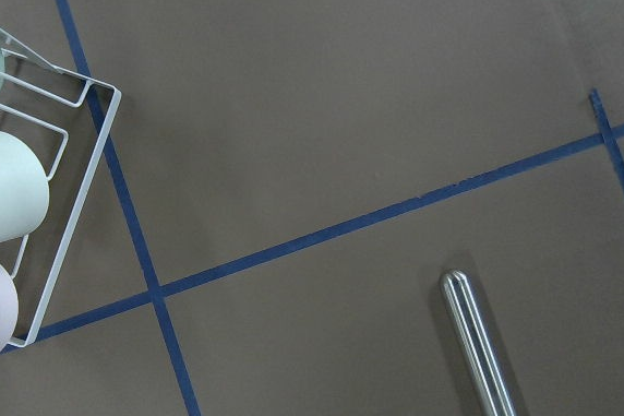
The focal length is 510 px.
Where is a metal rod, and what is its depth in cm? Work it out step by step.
Location: (495, 402)
Edges: (471, 372), (497, 362)
Apparent size = √((497 − 471)² + (372 − 362)²) = 28 px
True size ≈ 2.2 cm
Distance from the camera = focal length × true size / apparent size = 510 × 2.2 / 28 = 40.1 cm
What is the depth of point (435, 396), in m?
0.412
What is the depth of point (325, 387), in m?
0.415
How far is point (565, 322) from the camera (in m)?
0.413
